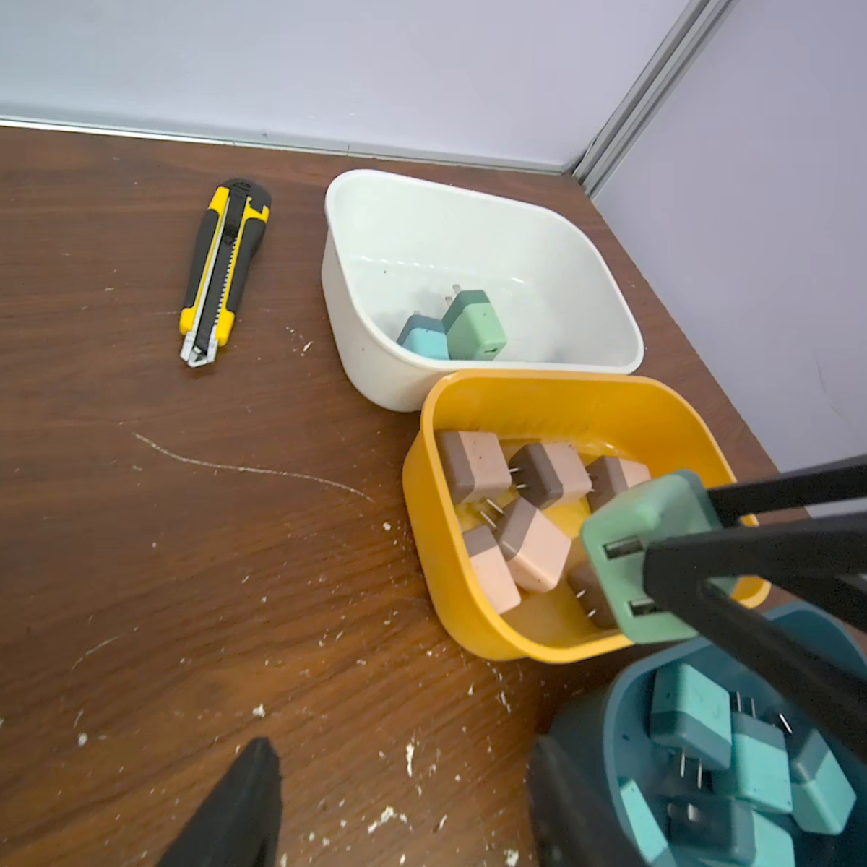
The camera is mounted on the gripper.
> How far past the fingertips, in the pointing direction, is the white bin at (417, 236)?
38.0 centimetres
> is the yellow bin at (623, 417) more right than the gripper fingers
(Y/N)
Y
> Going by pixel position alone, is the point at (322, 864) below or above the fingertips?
Below
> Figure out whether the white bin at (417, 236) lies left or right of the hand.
Right
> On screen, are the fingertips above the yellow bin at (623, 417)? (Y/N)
N
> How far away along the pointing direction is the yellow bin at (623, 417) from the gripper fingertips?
30.2 centimetres
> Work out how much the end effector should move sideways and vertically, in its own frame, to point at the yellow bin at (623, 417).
Right: 18.2 centimetres, down: 5.1 centimetres
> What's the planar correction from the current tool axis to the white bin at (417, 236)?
Right: 1.8 centimetres, up: 6.8 centimetres
